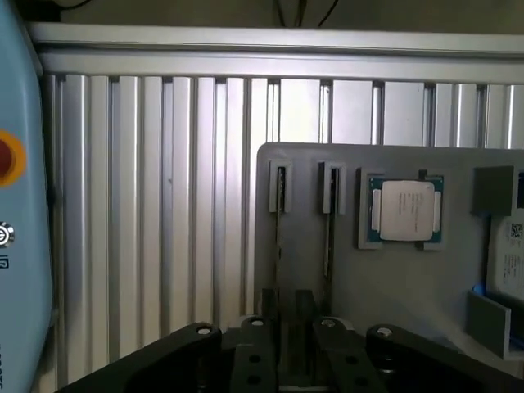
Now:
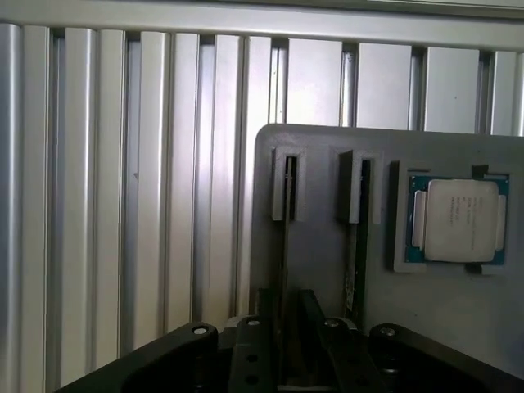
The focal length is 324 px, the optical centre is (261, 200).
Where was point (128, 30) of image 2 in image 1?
[163, 76]
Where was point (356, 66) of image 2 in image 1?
[331, 97]
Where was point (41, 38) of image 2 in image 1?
[102, 84]
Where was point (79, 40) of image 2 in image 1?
[128, 85]
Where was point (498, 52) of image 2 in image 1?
[438, 84]
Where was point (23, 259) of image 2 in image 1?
[91, 242]
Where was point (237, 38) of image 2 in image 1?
[243, 79]
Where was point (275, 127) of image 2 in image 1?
[271, 144]
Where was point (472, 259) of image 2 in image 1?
[416, 238]
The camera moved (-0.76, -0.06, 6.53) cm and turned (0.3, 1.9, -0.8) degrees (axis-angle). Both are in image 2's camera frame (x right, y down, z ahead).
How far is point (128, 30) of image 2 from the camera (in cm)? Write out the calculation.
Match in image 1: (163, 76)
Lens distortion: small
With the camera's turn undone = (163, 76) rotated by (-0.3, -1.9, 0.8) degrees = (153, 75)
Parallax in y = 75 - 30 = 45 px
Pixels from centre = 75 - 200 = -125 px
Depth = (focal length * move down - pixels from centre * move ahead) / parallax = (324 * (-0.06) - (-125) * 6.53) / 45 = (-19.44 - (-816.25)) / 45 = 796.81 / 45 = 17.7 cm
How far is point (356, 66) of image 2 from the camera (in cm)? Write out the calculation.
Match in image 1: (331, 97)
Lens distortion: small
With the camera's turn undone = (331, 97) rotated by (-0.3, -1.9, 0.8) degrees = (321, 100)
Parallax in x = 321 - 356 = -35 px
Pixels from centre = 321 - 261 = 60 px
Depth = (focal length * move right - pixels from centre * move ahead) / parallax = (324 * (-0.76) - 60 * 6.53) / (-35) = (-246.24 - 391.8) / (-35) = -638.04 / (-35) = 18.2 cm
